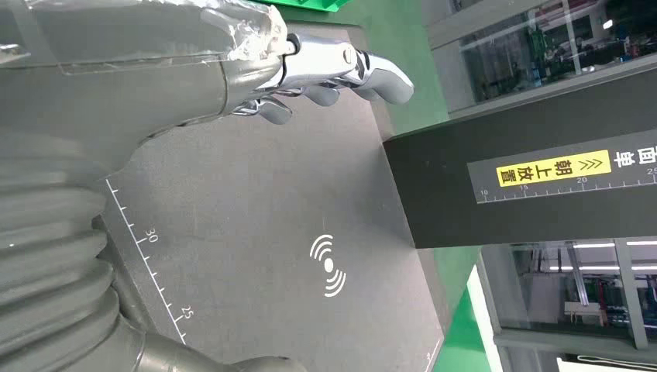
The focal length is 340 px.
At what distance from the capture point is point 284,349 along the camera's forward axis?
251mm

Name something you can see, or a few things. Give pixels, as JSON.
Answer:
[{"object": "white wireless symbol", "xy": [329, 266]}]
